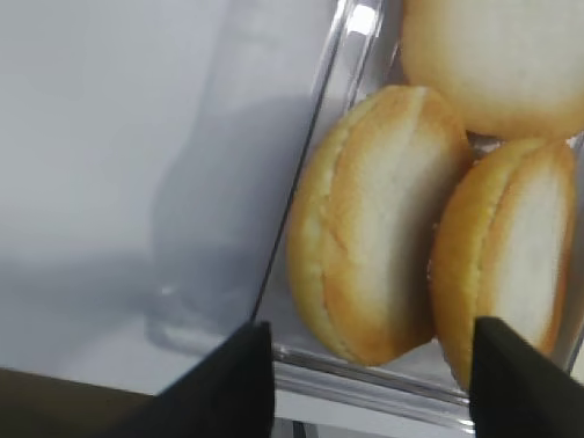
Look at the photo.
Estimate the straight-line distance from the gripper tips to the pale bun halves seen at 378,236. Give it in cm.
6.2
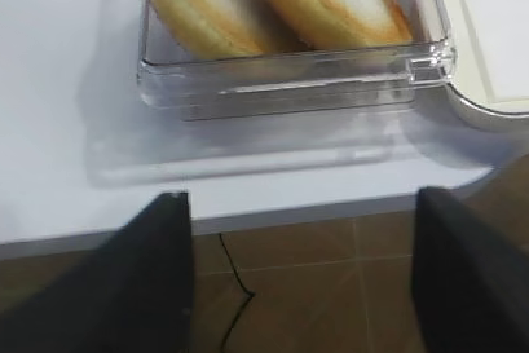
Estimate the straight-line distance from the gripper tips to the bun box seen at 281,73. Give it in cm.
14.8
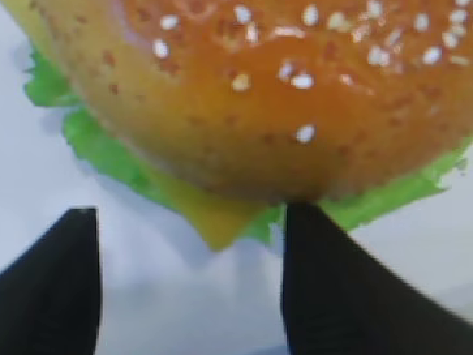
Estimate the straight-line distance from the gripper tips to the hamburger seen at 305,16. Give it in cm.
5.7
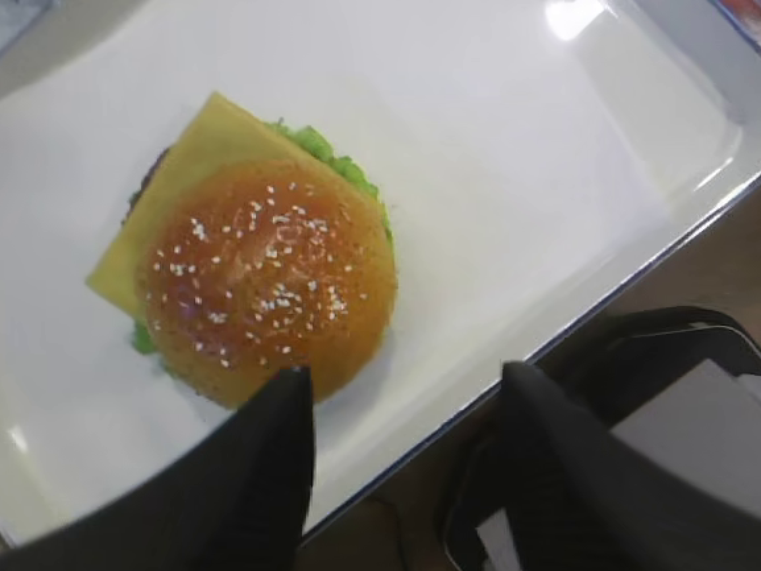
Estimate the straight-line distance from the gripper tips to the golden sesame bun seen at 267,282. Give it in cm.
10.7
